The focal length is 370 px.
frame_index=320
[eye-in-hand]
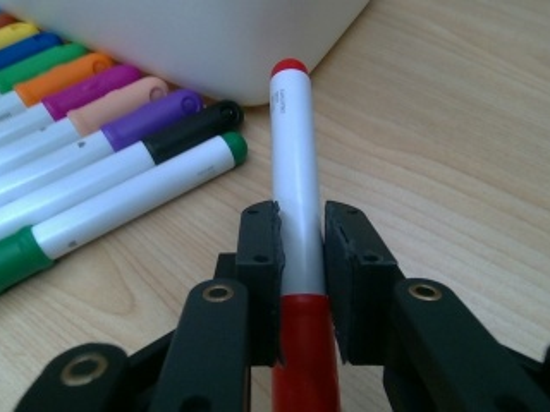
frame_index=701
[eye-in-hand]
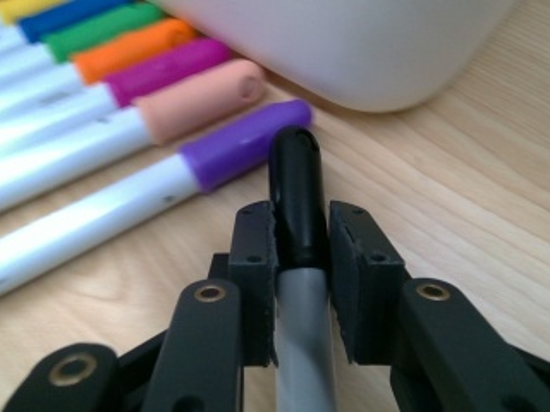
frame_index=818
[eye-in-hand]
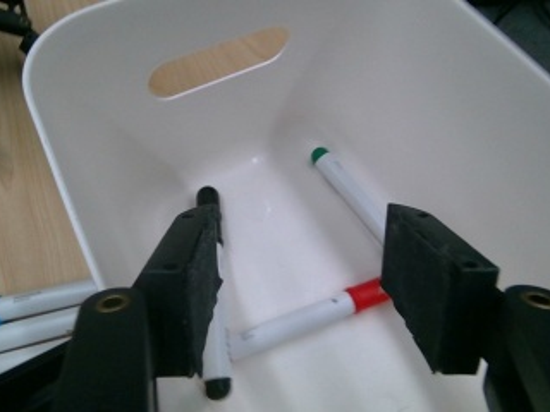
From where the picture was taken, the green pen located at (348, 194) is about 0.272 m away.
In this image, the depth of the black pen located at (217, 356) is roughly 0.211 m.
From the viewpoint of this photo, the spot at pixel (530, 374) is 0.055 m away.
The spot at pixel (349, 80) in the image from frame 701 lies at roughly 0.122 m from the camera.
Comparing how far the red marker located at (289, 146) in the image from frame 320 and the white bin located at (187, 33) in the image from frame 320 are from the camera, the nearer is the red marker.
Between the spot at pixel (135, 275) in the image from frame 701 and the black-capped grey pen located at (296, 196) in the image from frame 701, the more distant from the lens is the spot at pixel (135, 275) in the image from frame 701.
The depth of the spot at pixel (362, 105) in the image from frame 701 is 0.131 m.
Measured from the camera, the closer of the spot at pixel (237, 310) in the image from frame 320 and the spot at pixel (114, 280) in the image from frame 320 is the spot at pixel (237, 310) in the image from frame 320.
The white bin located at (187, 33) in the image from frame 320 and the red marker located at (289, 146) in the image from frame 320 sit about 0.074 m from each other.
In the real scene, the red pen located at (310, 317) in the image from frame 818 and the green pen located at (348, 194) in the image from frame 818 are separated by 0.090 m, point to point.
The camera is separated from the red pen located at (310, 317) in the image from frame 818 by 0.241 m.
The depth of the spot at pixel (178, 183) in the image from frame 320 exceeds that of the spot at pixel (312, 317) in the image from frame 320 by 0.068 m.
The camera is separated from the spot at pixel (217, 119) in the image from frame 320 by 0.167 m.
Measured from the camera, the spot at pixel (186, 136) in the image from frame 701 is 0.141 m away.
